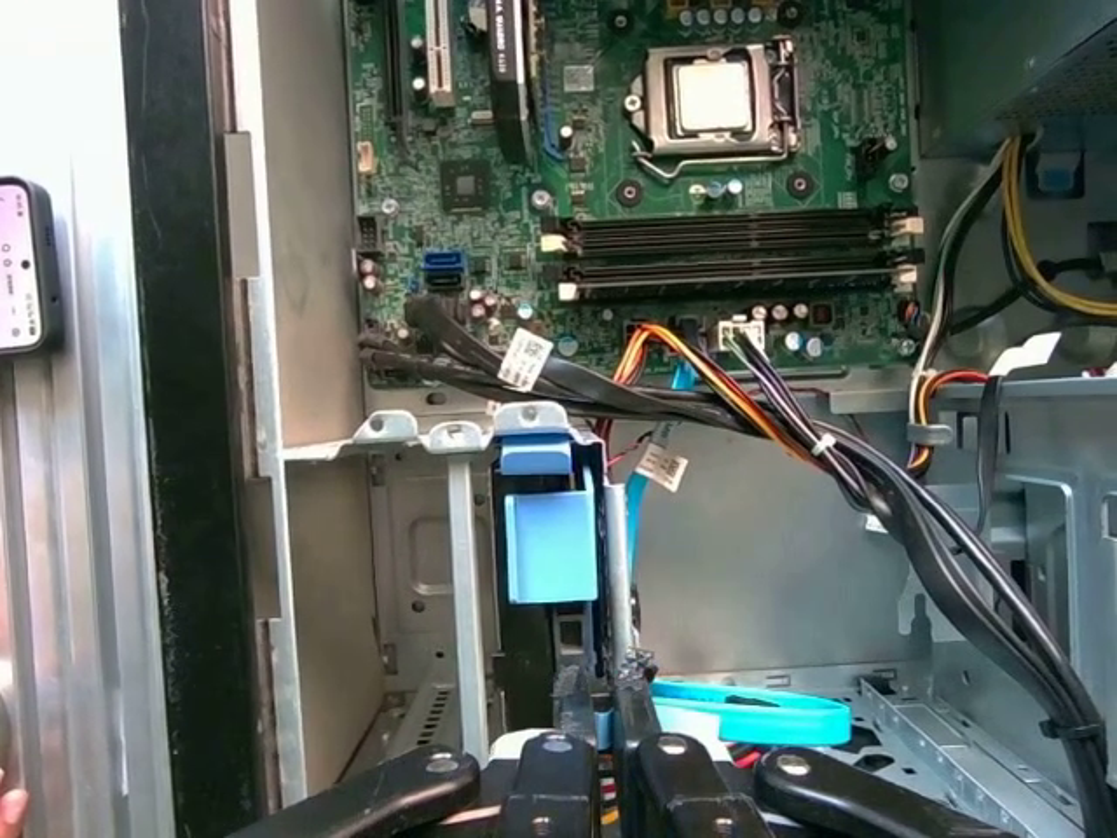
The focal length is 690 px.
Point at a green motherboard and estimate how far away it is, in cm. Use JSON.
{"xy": [440, 187], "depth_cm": 29.8}
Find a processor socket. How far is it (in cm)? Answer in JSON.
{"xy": [700, 100], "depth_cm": 29.5}
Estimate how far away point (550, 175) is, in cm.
30.0
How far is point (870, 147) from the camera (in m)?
0.29
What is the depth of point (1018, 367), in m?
0.23
